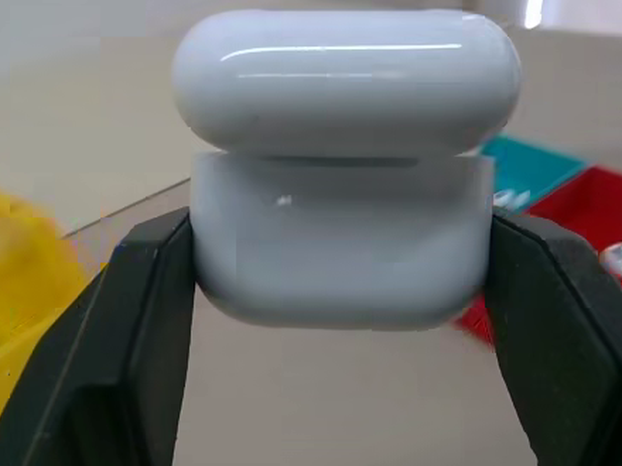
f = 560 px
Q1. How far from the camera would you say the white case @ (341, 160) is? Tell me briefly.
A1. Its depth is about 0.085 m.

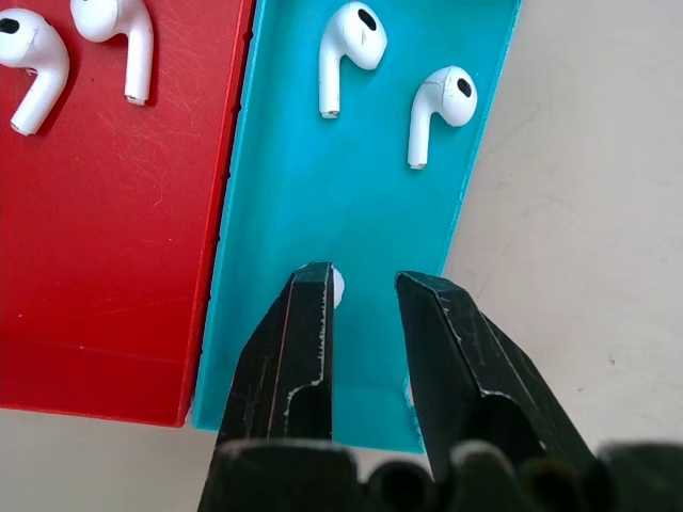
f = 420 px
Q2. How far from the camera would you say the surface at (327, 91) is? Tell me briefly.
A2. Its depth is about 0.127 m.

